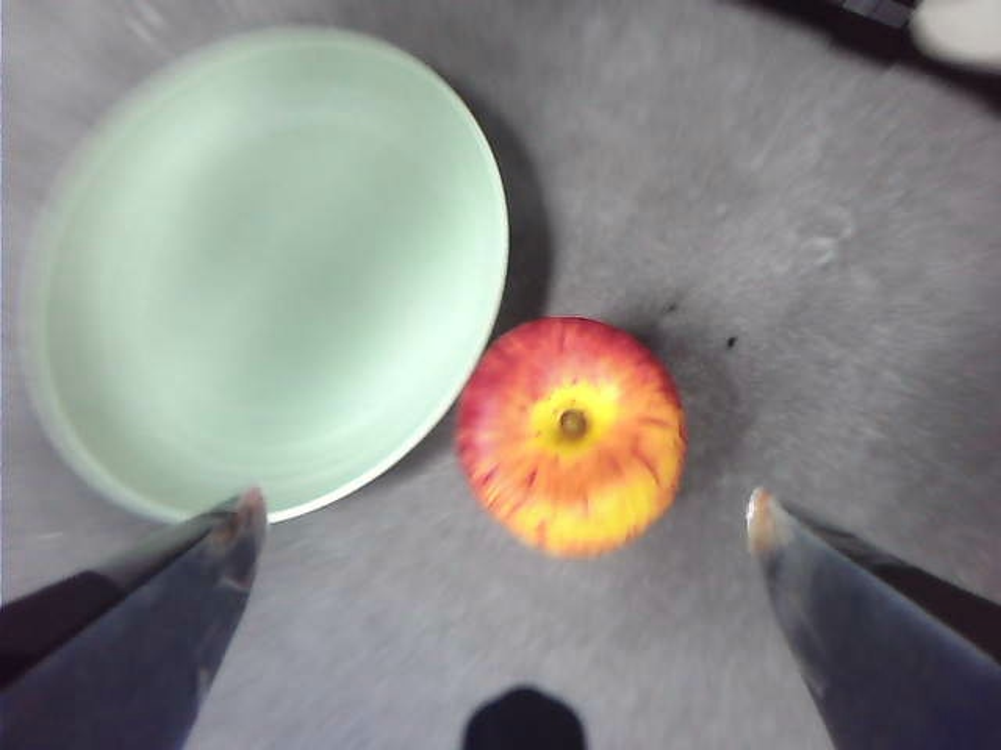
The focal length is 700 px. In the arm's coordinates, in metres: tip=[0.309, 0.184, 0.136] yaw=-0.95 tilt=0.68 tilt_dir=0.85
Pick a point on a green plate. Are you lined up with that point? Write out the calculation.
Green plate: at (261, 289)
Spot straight below the gripper: (549, 530)
Offset right in the image ≈ -0.128 m
Offset up in the image ≈ 0.104 m
Image right, in the arm's axes = (cos(yaw), sin(yaw)) = (cos(-0.95), sin(-0.95)) = (0.582, -0.813)
Image up, in the arm's axes = (-sin(yaw), cos(yaw)) = (0.813, 0.582)
Move = offset right × image right + offset up × image up = -0.128 × (0.582, -0.813) + 0.104 × (0.813, 0.582) = (0.010, 0.165) m
New position = tip + move = (0.309, 0.184) + (0.010, 0.165) = (0.319, 0.349) m
Length of the move = √(0.010² + 0.165²) = 0.165 m
Lined up (within 0.02 m)? 0.165 ≥ 0.02, so no
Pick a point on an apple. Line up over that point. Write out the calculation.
Apple: at (571, 417)
Spot straight below the gripper: (549, 530)
Offset right in the image ≈ 0.006 m
Offset up in the image ≈ 0.031 m
Image right, in the arm's axes = (cos(yaw), sin(yaw)) = (cos(-0.95), sin(-0.95)) = (0.582, -0.813)
Image up, in the arm's axes = (-sin(yaw), cos(yaw)) = (0.813, 0.582)
Move = offset right × image right + offset up × image up = 0.006 × (0.582, -0.813) + 0.031 × (0.813, 0.582) = (0.029, 0.013) m
New position = tip + move = (0.309, 0.184) + (0.029, 0.013) = (0.338, 0.197) m
Length of the move = √(0.029² + 0.013²) = 0.032 m
Already lined up (within 0.02 m)? 0.032 ≥ 0.02, so no
